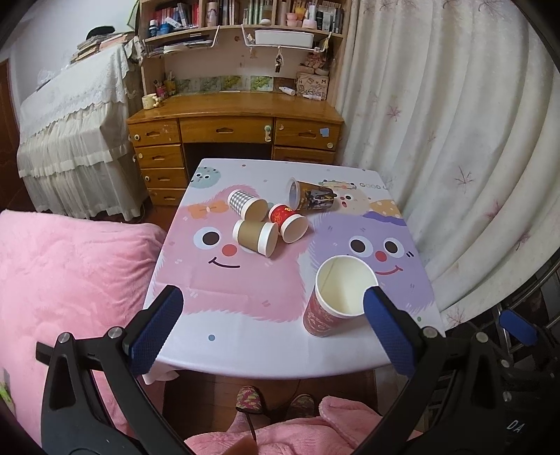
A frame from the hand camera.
Q1. Check whether the distance from the camera to point 179,181 is below 2700 millimetres.
A1. yes

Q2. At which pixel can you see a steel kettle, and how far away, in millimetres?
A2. This photo doesn't show any steel kettle.

Q3. Please identify which of the brown cup at 255,238 and point 295,160 is nearest the camera.
A3. the brown cup at 255,238

Q4. i need the depth for the small red cup at 288,222
Measure in millimetres.
A4. 505 millimetres

